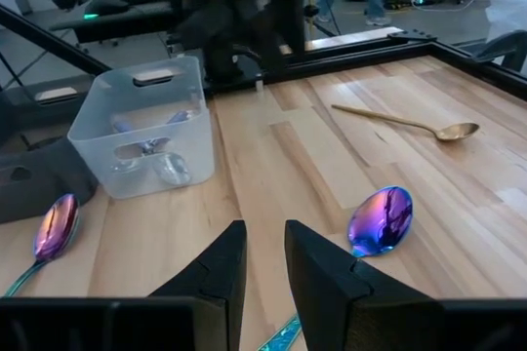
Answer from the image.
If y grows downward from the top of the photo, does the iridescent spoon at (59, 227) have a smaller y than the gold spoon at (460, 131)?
No.
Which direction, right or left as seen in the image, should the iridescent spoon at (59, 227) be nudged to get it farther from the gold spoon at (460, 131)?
Left.
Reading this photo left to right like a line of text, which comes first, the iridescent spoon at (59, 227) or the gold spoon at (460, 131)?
The iridescent spoon.
